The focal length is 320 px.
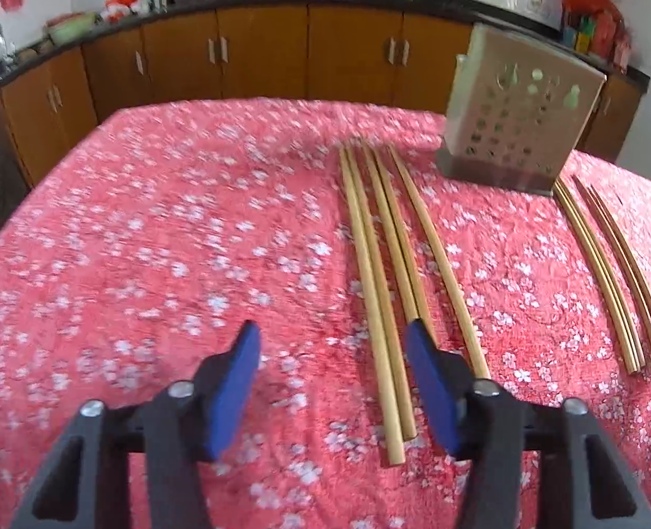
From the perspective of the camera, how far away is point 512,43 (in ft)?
0.54

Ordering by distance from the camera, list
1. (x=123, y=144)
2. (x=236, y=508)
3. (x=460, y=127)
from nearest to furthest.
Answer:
(x=236, y=508) < (x=460, y=127) < (x=123, y=144)

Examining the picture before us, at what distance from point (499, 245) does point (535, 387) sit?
0.11m

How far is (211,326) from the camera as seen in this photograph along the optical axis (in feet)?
0.54

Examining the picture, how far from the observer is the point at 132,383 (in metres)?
0.14

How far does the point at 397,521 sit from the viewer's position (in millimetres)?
103

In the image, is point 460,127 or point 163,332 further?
point 460,127

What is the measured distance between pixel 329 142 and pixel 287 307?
0.19m

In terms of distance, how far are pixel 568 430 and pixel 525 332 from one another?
0.13 metres

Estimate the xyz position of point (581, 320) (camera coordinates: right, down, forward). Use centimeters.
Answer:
(18.0, 4.2, 17.1)

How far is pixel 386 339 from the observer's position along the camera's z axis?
162mm

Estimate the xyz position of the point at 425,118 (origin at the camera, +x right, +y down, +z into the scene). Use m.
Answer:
(0.126, -0.184, 0.363)

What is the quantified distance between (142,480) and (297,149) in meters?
0.29

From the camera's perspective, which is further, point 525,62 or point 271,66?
point 271,66

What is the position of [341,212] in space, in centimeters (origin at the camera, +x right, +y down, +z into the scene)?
(1.2, -3.8, 23.3)

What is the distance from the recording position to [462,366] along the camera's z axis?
8.5cm

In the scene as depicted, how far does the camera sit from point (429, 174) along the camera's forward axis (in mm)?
277

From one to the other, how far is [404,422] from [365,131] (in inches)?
11.42

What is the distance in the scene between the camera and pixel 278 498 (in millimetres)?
110

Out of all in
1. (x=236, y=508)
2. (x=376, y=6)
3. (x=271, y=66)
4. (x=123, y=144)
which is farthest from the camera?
(x=271, y=66)

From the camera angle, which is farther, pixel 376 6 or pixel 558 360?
pixel 376 6

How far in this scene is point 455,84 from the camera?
240mm

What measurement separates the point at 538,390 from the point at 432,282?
0.314 feet
